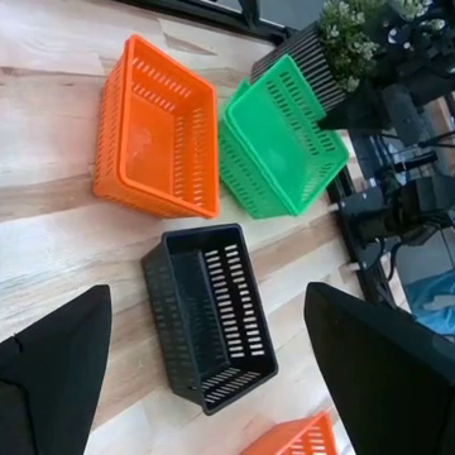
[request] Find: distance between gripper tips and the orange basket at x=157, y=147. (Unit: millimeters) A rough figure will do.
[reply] 360 mm
